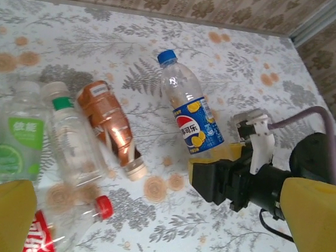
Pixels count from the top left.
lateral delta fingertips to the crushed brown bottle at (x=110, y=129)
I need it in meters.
0.068 meters to the left or so.
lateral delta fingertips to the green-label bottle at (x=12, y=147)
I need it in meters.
0.176 meters to the left or so.
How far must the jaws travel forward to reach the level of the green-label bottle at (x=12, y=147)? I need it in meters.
Something like 0.176 meters.
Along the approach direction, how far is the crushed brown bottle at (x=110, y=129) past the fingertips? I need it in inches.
Something like 9.7 inches.
